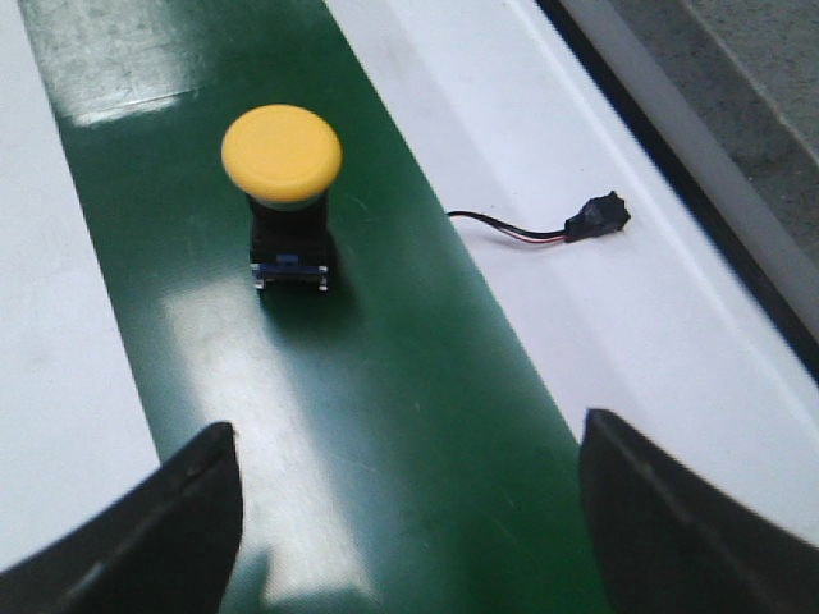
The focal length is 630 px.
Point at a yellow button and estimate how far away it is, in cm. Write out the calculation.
Pixel: (279, 147)
Opposite edges: (222, 154), (341, 154)
Size in pixels = 341 - 222 = 119 px
Real size: about 3.6 cm
Depth = focal length * real size / size in pixels = 630 * 3.6 / 119 = 19.1 cm
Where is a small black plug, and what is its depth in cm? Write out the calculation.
Pixel: (604, 216)
Opposite edges: (587, 201), (600, 235)
Size in pixels = sqrt((600 - 587)^2 + (235 - 201)^2) = 36 px
Real size: about 2.1 cm
Depth = focal length * real size / size in pixels = 630 * 2.1 / 36 = 36.8 cm
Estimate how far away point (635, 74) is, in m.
0.41
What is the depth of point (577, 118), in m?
0.42
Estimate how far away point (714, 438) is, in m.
0.33
